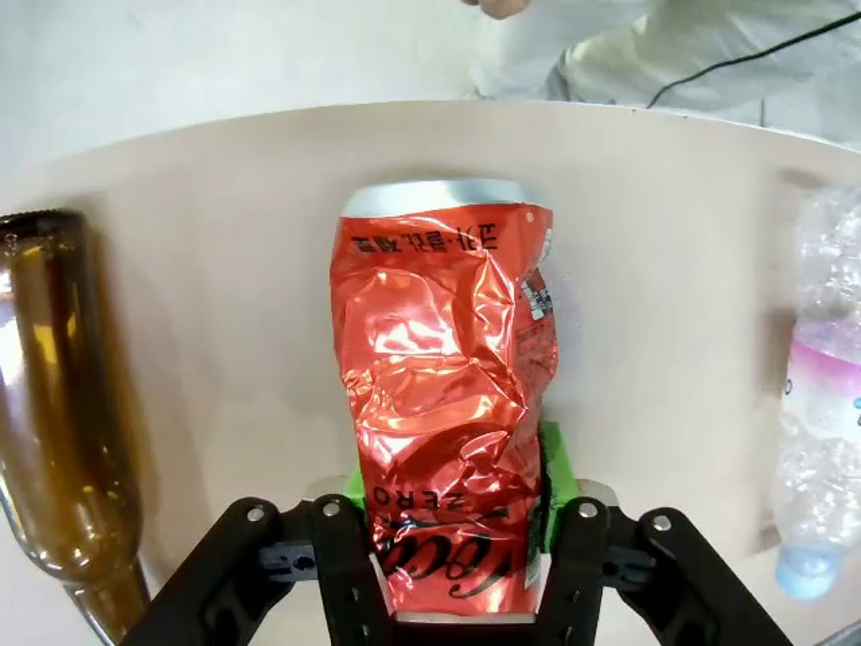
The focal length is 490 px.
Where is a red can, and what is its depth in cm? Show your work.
Location: (447, 349)
Edges: (350, 402), (540, 394)
Size in pixels = sqrt((540 - 350)**2 + (402 - 394)**2) = 190 px
Actual size ~ 4.5 cm
Depth = focal length * actual size / size in pixels = 490 * 4.5 / 190 = 11.6 cm
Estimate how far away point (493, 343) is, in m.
0.11
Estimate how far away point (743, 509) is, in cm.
17.0
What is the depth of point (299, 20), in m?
0.77
